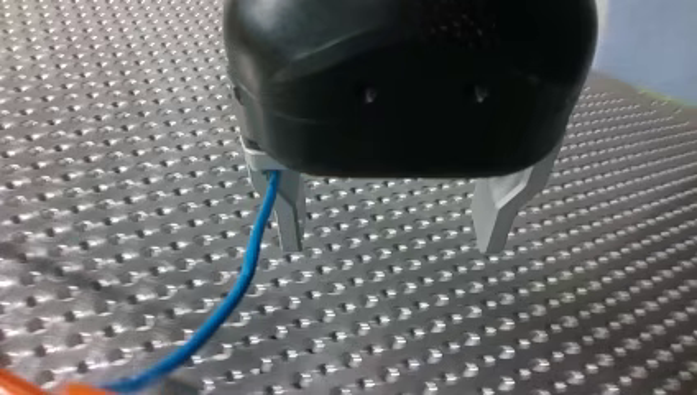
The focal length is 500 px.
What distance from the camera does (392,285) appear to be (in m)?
0.296

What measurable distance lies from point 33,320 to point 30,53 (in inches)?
9.79

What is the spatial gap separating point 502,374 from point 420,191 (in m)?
0.145

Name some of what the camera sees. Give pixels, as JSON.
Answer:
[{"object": "cable", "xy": [247, 264]}]

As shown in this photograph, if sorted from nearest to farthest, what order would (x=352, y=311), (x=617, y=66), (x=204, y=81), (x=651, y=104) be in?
(x=352, y=311), (x=204, y=81), (x=651, y=104), (x=617, y=66)

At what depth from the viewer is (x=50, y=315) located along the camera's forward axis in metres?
0.236

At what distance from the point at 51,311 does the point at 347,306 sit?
14.6 cm

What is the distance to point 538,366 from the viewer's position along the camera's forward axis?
27.9 centimetres

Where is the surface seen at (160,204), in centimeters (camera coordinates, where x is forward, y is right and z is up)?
(30.1, -11.6, 0.5)

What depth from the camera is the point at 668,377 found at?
0.962 ft

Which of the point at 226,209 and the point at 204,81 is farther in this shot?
the point at 204,81

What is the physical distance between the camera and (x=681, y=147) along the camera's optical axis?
1.717 ft

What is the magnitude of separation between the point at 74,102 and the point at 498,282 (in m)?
0.314

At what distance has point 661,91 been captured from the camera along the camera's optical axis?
66.1cm

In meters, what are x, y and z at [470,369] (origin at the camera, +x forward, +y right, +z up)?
(0.265, 0.062, -0.083)

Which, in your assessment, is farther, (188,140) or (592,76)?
(592,76)

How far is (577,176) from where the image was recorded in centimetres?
43.1

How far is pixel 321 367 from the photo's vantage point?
247 mm
